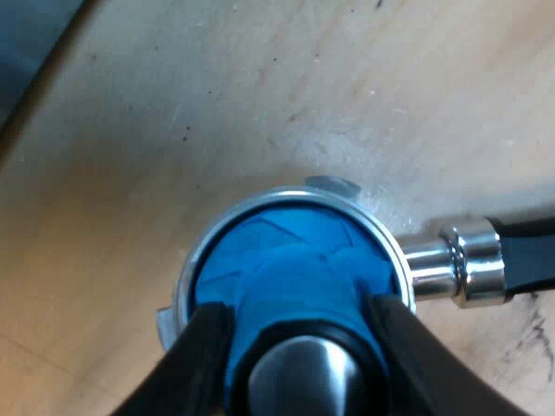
depth from camera for the wooden desk located at (257, 76)
a: 58 mm
b: 172 mm
c: 33 mm
d: 100 mm
b

How far from the surface at (65, 77) is the wooden desk located at (257, 76)?
a: 26 mm
b: 56 mm
b

For the log: distance between the surface at (132, 198) and the metal holder located at (460, 261)?
a: 98 mm
b: 188 mm
c: 698 mm
d: 363 mm
a

What depth does the camera see the metal holder located at (460, 261) at?
a: 155 mm
b: 228 mm
a

Say whether the surface at (228, 302) sits closer to the lens than the surface at (160, 203) does.
a: No
b: Yes
b

What's the range from the camera to the surface at (65, 77)?
a: 321 mm
b: 168 mm
b

Find the distance between the surface at (283, 293) and the camera.
a: 46 mm
b: 100 mm
c: 217 mm
b

Give me the range from the camera to the surface at (203, 414).
a: 172 mm
b: 87 mm
b

